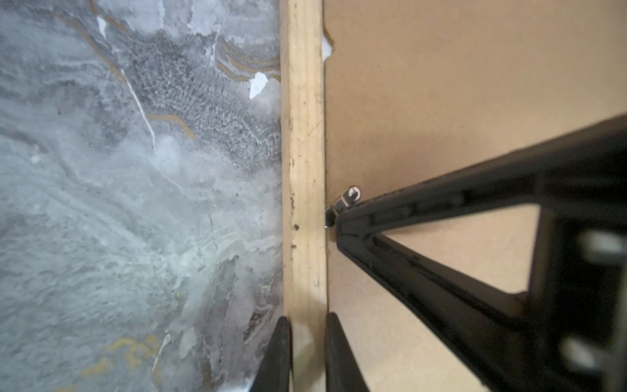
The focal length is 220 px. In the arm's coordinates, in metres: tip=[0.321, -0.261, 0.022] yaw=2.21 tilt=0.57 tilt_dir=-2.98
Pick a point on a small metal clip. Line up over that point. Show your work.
Small metal clip: at (351, 195)
Going straight down, the gripper lands at: (305, 329)
Error right in the picture ~ 0.025 m
Error up in the picture ~ 0.054 m
Picture right, in the arm's axes = (cos(yaw), sin(yaw)) = (cos(2.21), sin(2.21)) = (-0.597, 0.803)
Picture up, in the arm's axes = (-sin(yaw), cos(yaw)) = (-0.803, -0.597)
Move = error right * picture right + error up * picture up = 0.025 * (-0.597, 0.803) + 0.054 * (-0.803, -0.597) = (-0.058, -0.012) m
Goal = tip + move = (0.321, -0.261) + (-0.058, -0.012) = (0.263, -0.273) m
Length of the move = sqrt((-0.058)**2 + (-0.012)**2) = 0.059 m
Lined up to begin with (within 0.02 m)? 0.059 >= 0.02, so no
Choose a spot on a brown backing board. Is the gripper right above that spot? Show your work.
Brown backing board: at (454, 82)
Going straight down, the gripper lands at: (305, 329)
Error right in the picture ~ 0.090 m
Error up in the picture ~ 0.115 m
Picture right, in the arm's axes = (cos(yaw), sin(yaw)) = (cos(2.21), sin(2.21)) = (-0.597, 0.803)
Picture up, in the arm's axes = (-sin(yaw), cos(yaw)) = (-0.803, -0.597)
Move = error right * picture right + error up * picture up = 0.090 * (-0.597, 0.803) + 0.115 * (-0.803, -0.597) = (-0.146, 0.004) m
Goal = tip + move = (0.321, -0.261) + (-0.146, 0.004) = (0.175, -0.257) m
Length of the move = sqrt((-0.146)**2 + 0.004**2) = 0.146 m
Lined up (within 0.02 m)? 0.146 >= 0.02, so no
